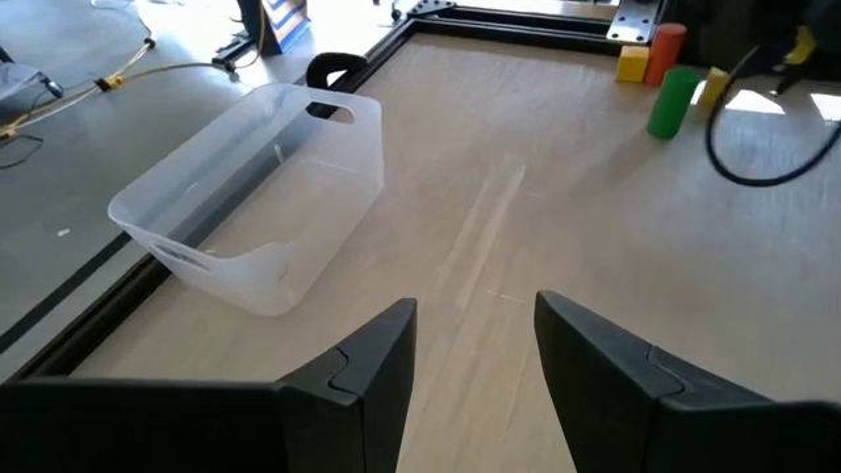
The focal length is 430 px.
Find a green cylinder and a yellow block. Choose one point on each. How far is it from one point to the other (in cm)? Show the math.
Green cylinder: at (681, 79), depth ≈ 39.9 cm
Yellow block: at (632, 65), depth ≈ 49.7 cm
Offset across the image ≈ 5.4 cm
Depth offset = 49.7 - 39.9 = 9.8 cm
Total distance = √(offset across the image² + depth offset²) = √(5.4² + 9.8²) = 11.2 cm
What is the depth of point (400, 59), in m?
0.59
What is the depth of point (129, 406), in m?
0.03
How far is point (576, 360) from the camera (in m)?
0.08
